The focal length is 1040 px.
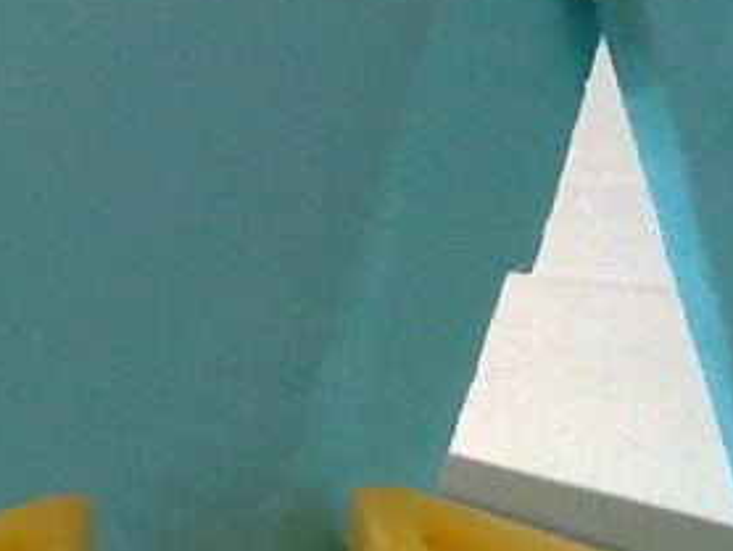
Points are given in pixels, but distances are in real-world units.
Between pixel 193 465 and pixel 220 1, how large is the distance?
0.203ft

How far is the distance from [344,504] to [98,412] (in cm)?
3.1

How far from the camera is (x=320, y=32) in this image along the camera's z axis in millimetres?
116

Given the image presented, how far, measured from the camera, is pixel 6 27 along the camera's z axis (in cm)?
17.2

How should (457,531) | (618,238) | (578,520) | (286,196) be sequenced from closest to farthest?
(457,531)
(286,196)
(618,238)
(578,520)

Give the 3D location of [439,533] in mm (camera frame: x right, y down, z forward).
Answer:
(5, 20, 85)

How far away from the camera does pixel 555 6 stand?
0.117m

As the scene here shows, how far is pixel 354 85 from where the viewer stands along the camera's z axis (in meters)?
0.110

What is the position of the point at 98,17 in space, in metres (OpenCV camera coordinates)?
(-0.040, -0.039, 0.151)

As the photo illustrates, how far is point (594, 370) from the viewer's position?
183 mm

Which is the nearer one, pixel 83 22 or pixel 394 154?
pixel 394 154

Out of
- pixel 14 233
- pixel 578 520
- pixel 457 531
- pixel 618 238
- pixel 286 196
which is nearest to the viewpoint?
pixel 457 531

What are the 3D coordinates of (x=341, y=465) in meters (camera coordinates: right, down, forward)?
(-0.003, 0.017, 0.097)

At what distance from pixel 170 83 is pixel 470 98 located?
0.042 meters

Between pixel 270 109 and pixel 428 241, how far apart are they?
0.025m

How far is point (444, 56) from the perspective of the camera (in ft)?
0.352

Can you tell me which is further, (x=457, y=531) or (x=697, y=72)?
(x=697, y=72)

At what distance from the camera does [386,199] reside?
10.1 centimetres

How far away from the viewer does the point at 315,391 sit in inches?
3.77

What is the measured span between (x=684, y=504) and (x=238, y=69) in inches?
4.31

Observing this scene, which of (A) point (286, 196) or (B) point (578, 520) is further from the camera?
(B) point (578, 520)

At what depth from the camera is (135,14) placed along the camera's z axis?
0.474 feet
